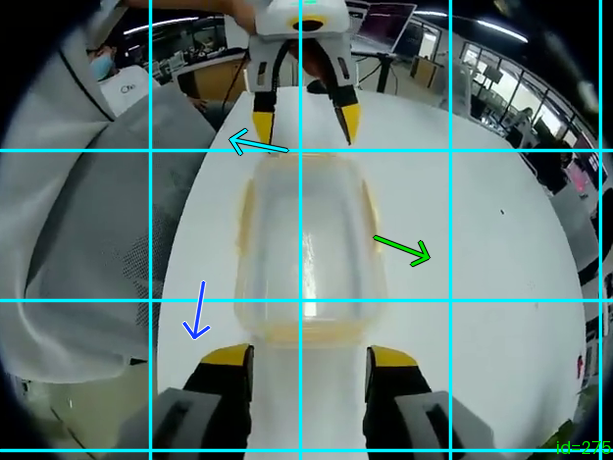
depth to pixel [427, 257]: 23.1 centimeters.
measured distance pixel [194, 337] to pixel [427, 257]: 29.2 centimeters.
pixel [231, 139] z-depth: 36.2 centimeters.
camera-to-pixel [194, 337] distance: 17.5 centimeters.
